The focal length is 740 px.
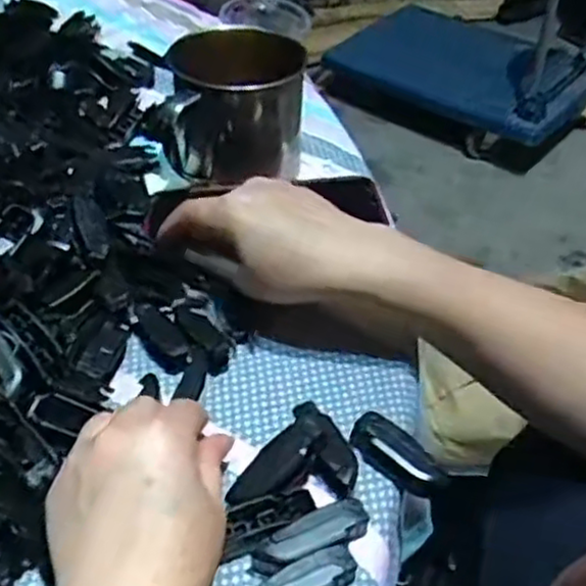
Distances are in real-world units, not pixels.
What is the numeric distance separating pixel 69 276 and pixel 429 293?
0.198 m

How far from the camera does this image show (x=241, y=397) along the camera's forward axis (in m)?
0.406

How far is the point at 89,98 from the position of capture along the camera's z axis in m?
0.616

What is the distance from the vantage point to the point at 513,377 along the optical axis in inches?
16.34

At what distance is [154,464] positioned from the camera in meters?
0.289

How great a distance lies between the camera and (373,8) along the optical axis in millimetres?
2713

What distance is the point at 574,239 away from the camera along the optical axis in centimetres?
197.9

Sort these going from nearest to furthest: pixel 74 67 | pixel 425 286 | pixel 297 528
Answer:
pixel 297 528 < pixel 425 286 < pixel 74 67

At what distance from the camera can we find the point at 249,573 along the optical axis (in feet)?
1.083

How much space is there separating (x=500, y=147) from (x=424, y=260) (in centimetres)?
180.2

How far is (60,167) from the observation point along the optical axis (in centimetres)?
53.9

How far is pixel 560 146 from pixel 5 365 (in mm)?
2041

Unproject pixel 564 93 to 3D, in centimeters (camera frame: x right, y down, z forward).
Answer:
(76.3, -56.0, 209.8)

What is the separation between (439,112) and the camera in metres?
2.079

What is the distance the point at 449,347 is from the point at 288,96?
0.709ft

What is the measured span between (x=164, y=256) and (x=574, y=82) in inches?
78.12

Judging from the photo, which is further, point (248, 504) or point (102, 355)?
point (102, 355)

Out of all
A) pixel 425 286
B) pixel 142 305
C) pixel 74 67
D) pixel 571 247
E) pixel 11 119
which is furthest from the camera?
pixel 571 247

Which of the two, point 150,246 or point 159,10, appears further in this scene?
point 159,10

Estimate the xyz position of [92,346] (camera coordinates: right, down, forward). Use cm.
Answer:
(-11.0, 3.0, 40.8)

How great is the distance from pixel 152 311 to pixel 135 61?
0.325 metres

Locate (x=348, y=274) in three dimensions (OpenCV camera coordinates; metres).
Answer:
(0.029, -0.010, 0.386)

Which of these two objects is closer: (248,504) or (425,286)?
(248,504)
